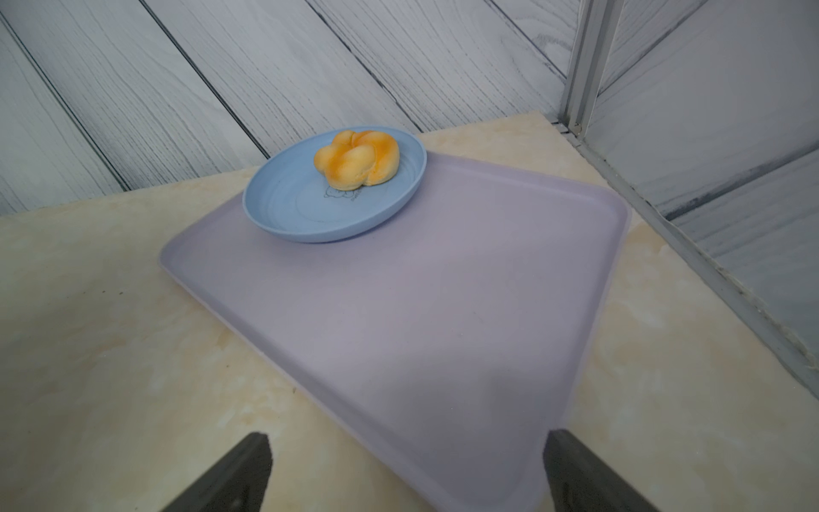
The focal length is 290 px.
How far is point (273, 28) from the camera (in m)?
0.315
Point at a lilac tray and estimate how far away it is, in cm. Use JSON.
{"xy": [442, 332], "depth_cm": 18.7}
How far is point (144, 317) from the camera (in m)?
0.243
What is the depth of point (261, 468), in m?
0.086
